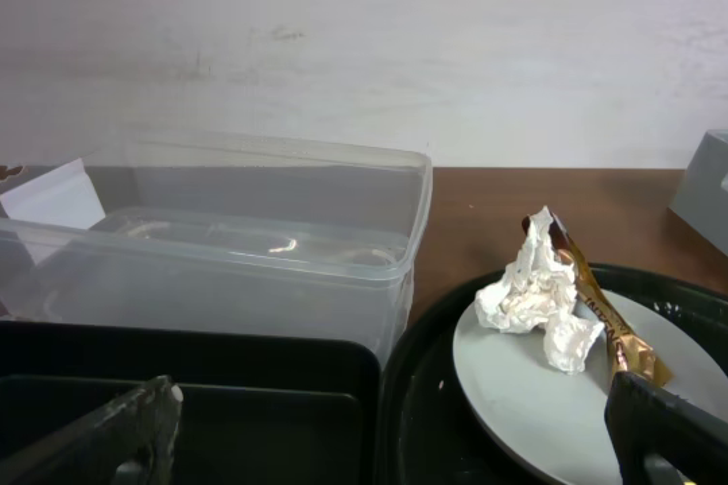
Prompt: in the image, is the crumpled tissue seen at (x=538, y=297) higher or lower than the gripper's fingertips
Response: higher

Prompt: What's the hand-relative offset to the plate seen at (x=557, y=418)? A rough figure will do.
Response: right: 105 mm / down: 156 mm / forward: 135 mm

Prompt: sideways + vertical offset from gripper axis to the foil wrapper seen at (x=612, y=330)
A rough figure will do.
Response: right: 152 mm / down: 118 mm

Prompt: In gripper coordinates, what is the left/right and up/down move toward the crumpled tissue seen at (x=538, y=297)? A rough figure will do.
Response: right: 105 mm / down: 106 mm

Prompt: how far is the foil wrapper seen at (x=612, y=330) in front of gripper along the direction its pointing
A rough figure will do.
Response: 179 mm

